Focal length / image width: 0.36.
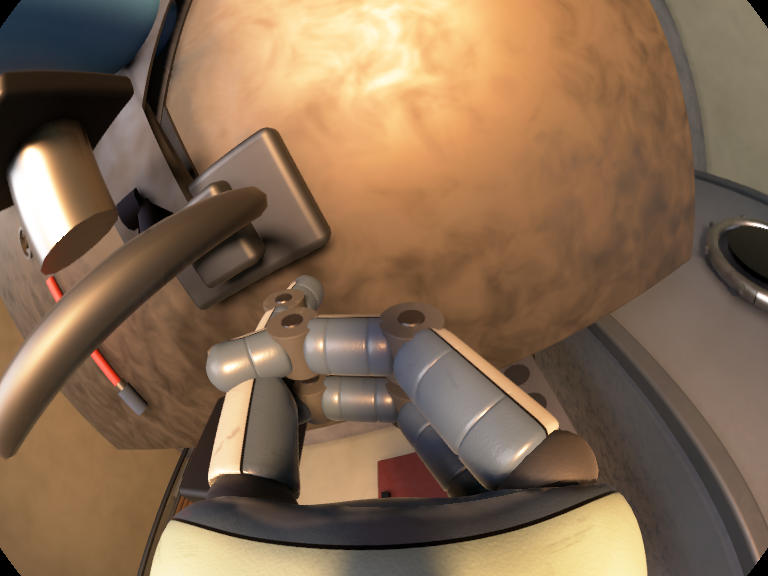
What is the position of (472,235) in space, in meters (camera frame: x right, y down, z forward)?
(0.086, -0.051, 0.260)

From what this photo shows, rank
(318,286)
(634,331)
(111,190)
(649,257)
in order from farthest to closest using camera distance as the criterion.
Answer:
(634,331), (649,257), (111,190), (318,286)

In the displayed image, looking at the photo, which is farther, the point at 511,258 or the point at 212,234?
the point at 511,258

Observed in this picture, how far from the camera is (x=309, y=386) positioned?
3.31 inches

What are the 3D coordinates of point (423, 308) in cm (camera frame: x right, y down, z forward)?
(1.1, 0.6, 7.7)

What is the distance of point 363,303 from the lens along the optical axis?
0.292 meters

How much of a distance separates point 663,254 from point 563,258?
0.726ft

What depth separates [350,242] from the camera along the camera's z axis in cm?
26.1

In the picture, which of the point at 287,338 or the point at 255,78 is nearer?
the point at 287,338

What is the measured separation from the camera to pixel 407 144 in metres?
0.220

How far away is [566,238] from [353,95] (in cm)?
26.1

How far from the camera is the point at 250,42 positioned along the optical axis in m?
0.164

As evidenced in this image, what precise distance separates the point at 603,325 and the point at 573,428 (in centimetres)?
24.3

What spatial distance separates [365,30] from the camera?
0.168 meters

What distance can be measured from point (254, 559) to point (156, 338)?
1.429 ft

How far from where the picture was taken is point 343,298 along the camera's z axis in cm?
28.8

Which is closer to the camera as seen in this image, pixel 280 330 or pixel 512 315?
pixel 280 330

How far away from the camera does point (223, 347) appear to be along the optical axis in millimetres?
67

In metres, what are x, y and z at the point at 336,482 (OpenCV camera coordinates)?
(-0.293, 1.198, 1.416)

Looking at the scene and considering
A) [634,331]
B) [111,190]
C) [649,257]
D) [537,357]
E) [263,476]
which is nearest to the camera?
[263,476]

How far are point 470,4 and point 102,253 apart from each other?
1.727ft

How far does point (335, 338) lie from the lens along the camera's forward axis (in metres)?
0.071

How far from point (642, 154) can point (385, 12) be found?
0.329 m
